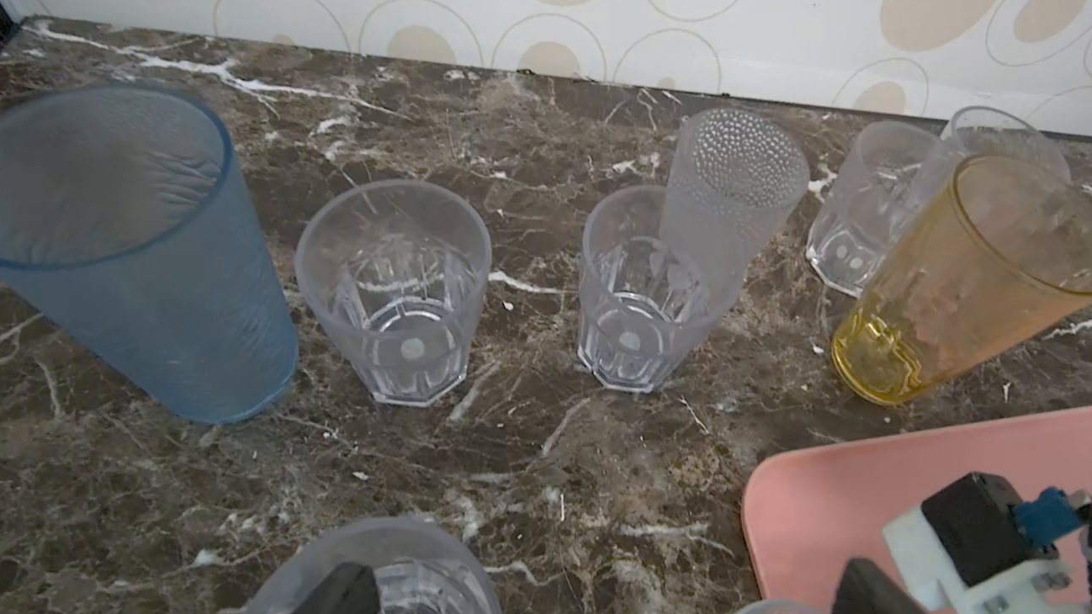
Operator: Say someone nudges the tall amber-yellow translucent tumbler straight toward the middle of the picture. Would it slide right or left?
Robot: left
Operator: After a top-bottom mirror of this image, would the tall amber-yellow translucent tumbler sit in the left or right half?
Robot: right
